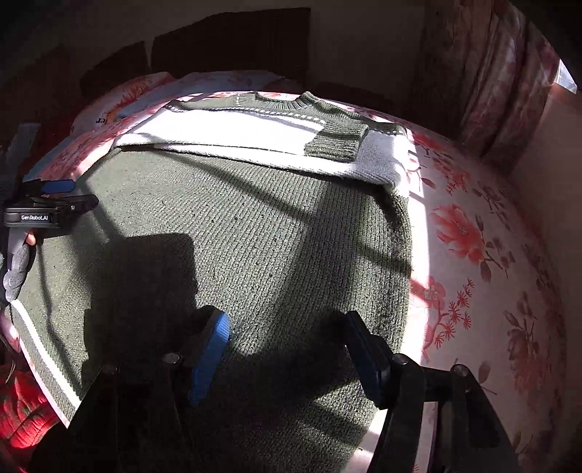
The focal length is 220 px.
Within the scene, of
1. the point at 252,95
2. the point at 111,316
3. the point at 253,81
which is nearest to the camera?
the point at 111,316

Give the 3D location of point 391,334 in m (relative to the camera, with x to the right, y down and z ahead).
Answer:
(0.062, 0.047, 0.116)

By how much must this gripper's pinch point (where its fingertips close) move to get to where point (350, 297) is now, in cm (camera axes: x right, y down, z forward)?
(3.8, -1.0, 0.1)

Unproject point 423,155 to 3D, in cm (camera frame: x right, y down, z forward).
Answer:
(20.3, -14.7, 26.3)

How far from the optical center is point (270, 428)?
0.089 metres

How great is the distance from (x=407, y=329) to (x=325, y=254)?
7.7 cm

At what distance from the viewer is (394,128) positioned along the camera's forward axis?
241 mm

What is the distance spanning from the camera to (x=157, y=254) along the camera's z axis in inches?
5.71

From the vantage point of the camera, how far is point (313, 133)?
21.8cm

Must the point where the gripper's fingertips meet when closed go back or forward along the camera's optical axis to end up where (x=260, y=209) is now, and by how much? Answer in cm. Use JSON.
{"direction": "forward", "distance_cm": 4.0}

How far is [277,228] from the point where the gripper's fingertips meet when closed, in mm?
63

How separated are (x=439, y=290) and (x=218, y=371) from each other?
0.165 metres

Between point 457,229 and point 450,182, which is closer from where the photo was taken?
point 457,229

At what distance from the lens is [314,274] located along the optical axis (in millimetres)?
139

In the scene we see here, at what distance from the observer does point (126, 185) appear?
0.196 metres

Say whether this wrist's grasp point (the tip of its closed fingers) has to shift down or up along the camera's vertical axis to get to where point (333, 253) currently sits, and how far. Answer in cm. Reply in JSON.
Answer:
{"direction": "up", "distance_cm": 3.7}

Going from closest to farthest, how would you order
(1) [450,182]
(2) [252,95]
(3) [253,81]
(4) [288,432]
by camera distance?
(4) [288,432], (1) [450,182], (2) [252,95], (3) [253,81]

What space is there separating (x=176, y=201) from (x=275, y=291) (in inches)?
4.72

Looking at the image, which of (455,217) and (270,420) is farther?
(455,217)

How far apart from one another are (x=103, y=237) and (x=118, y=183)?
8.7cm

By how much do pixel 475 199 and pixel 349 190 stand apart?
0.202 metres

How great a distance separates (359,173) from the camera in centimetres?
17.5

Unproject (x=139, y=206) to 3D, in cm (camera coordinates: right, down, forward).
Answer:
(-13.8, -4.5, 17.4)

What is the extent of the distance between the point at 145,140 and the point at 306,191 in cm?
23.4

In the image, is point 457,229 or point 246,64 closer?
point 457,229

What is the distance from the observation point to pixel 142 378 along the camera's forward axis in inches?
2.41

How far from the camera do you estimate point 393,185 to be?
0.165 meters
